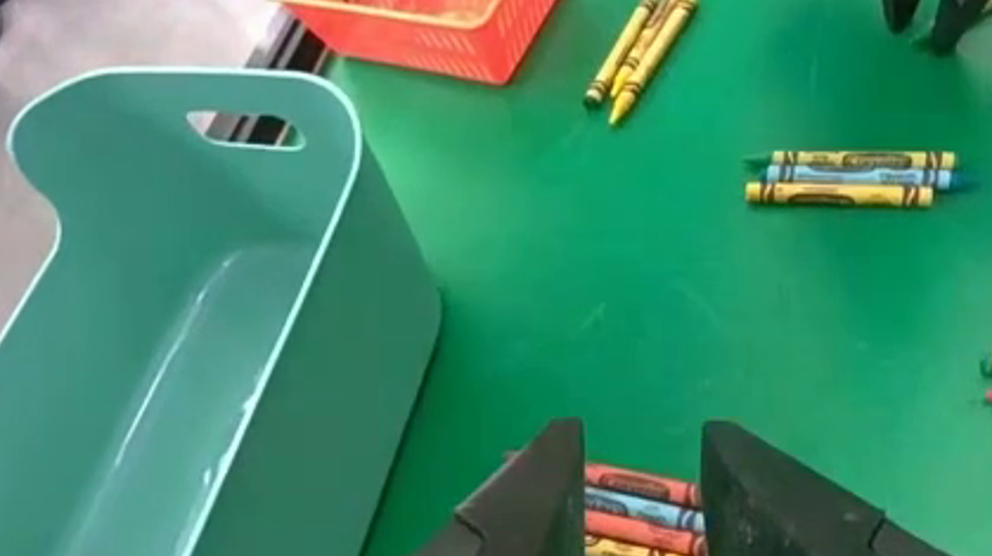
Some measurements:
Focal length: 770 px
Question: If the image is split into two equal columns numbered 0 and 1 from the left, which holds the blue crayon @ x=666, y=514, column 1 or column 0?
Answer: column 1

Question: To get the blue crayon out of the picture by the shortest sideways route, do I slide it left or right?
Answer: right

